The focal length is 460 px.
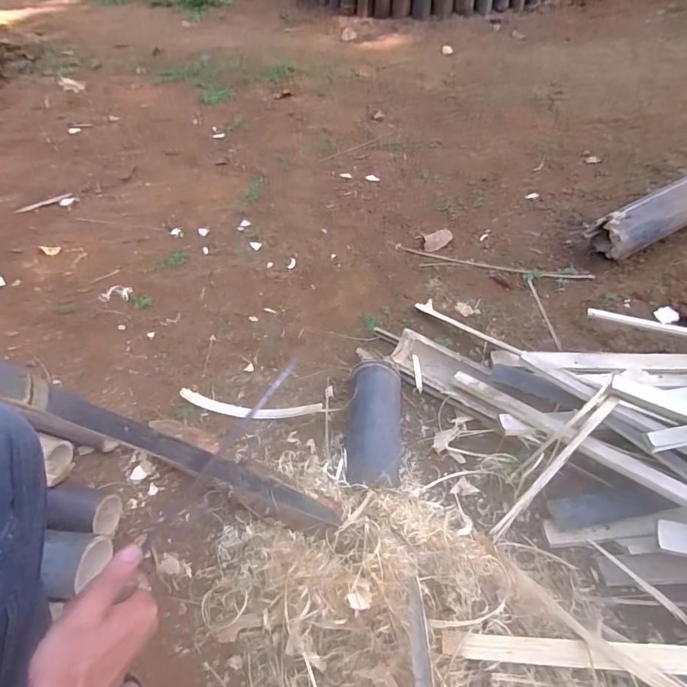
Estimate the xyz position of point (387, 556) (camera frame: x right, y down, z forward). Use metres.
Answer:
(0.056, 0.276, 0.578)

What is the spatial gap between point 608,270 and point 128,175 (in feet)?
4.364

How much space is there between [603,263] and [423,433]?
656mm

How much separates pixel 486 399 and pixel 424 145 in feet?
3.376

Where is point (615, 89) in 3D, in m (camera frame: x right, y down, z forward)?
(0.979, -0.911, 1.740)

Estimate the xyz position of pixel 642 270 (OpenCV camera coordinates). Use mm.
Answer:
(701, -168, 1107)

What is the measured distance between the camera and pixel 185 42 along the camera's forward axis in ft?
7.203

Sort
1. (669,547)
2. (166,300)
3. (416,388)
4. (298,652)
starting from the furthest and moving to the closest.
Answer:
1. (166,300)
2. (416,388)
3. (669,547)
4. (298,652)

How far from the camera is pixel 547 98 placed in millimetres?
1707

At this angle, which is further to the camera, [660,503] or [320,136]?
[320,136]

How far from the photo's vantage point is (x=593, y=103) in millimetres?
1669

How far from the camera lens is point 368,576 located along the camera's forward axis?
1.919 feet

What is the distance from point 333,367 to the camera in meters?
0.894

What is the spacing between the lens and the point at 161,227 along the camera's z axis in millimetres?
1218

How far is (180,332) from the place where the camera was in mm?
964

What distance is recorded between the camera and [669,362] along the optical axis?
89.8cm

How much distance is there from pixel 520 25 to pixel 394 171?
131.1 cm

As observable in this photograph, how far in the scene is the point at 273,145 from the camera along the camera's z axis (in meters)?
1.493

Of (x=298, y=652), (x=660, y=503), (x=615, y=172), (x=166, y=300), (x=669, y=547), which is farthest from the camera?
(x=615, y=172)

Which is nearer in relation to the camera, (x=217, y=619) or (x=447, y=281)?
(x=217, y=619)

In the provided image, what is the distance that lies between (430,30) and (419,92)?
666 mm

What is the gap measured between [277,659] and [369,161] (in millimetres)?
1329

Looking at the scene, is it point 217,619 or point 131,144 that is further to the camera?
point 131,144
